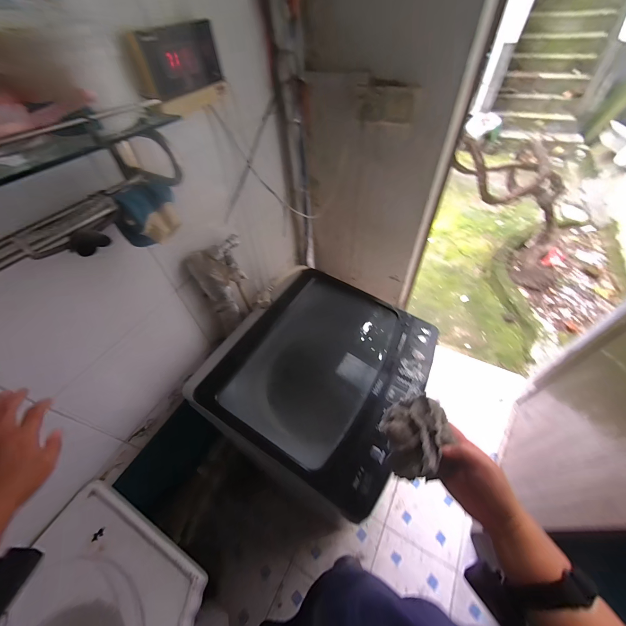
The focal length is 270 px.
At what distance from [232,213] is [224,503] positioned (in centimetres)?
125.0

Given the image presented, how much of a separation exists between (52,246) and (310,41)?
0.863 metres

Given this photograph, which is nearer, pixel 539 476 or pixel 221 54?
pixel 221 54

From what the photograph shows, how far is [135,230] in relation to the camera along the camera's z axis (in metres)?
0.438

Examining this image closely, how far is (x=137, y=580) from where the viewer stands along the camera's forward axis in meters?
0.539

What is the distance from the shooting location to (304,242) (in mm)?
1135

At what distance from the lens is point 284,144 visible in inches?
33.64

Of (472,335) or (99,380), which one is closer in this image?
(99,380)

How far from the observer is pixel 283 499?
1.265 m

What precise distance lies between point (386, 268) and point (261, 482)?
1.173 metres

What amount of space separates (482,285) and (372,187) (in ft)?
6.768

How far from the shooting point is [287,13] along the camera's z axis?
626mm

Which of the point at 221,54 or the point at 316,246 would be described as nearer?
the point at 221,54

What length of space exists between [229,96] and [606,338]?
1616 millimetres

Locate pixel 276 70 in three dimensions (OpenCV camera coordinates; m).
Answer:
(-0.094, -0.630, 0.692)

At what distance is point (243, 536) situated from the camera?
1.189 m

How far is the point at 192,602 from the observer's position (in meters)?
0.518

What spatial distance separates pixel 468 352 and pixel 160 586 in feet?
6.807

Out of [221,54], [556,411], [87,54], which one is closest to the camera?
[87,54]

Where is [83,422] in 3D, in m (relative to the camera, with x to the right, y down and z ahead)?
(-0.521, 0.248, 0.604)

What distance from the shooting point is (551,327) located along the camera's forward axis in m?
2.115

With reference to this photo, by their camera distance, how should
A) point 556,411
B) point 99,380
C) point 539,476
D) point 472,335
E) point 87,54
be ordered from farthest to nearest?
point 472,335 → point 556,411 → point 539,476 → point 99,380 → point 87,54

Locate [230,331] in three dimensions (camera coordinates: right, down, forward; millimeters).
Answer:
(-267, 60, 861)
